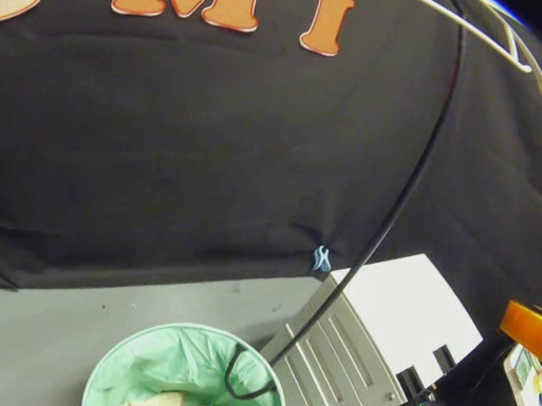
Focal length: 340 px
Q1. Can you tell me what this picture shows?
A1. A black cloth with orange letters hangs above a grey surface, with a bin lined with a green bag, a pale boxy object with a white top, and a long black cable in front of it.

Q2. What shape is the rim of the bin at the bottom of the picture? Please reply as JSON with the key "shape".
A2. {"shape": "round"}

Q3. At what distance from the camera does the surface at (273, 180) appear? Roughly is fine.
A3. Roughly 111 centimeters

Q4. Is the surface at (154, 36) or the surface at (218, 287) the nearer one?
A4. The surface at (154, 36)

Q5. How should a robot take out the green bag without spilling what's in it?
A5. Gather the bag's edges together at the top, then lift it slowly straight up.

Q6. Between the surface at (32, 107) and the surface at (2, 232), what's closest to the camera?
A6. The surface at (32, 107)

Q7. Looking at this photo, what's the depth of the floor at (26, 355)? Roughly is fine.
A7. Roughly 77 centimeters

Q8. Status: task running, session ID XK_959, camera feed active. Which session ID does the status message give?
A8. Session ID XK_959

